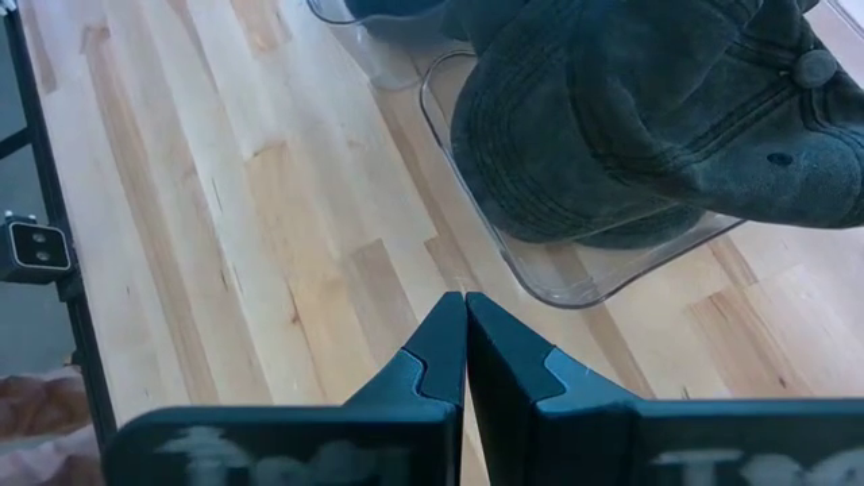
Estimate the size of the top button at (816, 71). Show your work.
Real span ≈ 1.7 cm
Opposite edges: (801, 56), (826, 81)
Span in pixels = √((826 − 801)² + (81 − 56)²) = 35 px
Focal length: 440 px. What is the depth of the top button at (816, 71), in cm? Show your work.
Depth = focal length × real span ÷ span in pixels = 440 × 1.7 ÷ 35 = 21.4 cm
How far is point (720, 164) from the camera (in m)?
0.21
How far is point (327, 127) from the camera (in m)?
0.39
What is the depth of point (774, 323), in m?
0.30
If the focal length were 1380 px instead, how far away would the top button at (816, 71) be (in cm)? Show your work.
Depth = focal length × real span ÷ span in pixels = 1380 × 1.7 ÷ 35 = 67.0 cm
